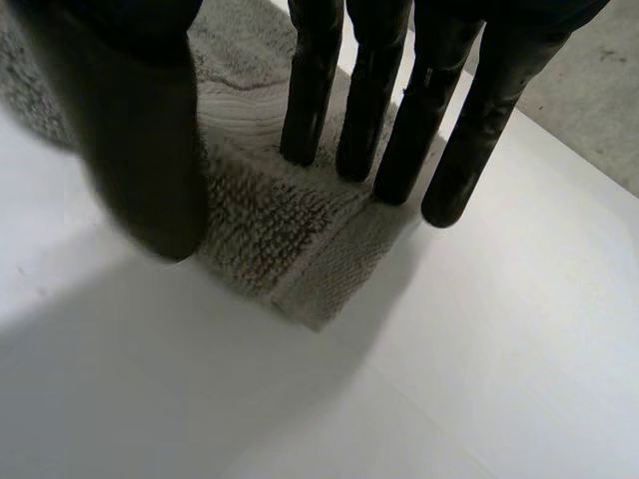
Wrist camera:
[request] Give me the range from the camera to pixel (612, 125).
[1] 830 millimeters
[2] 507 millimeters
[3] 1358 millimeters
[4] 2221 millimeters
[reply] 2
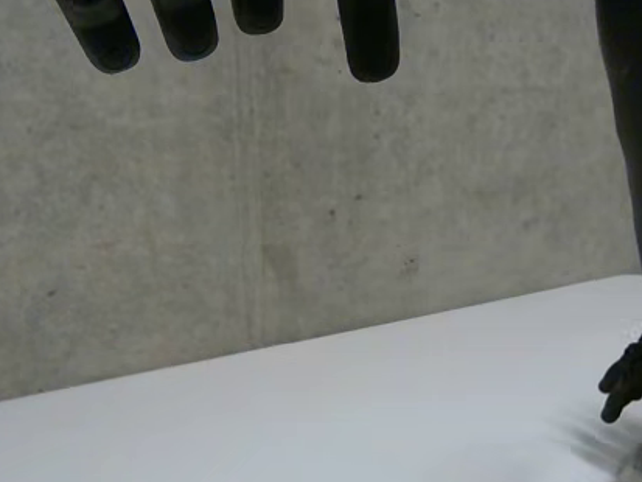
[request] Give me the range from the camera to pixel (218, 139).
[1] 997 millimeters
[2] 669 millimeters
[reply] 2
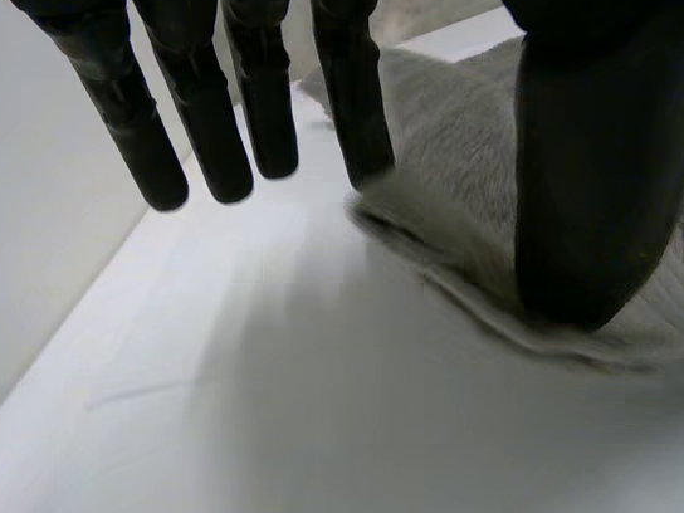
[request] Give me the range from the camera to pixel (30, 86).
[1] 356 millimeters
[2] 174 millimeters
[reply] 1
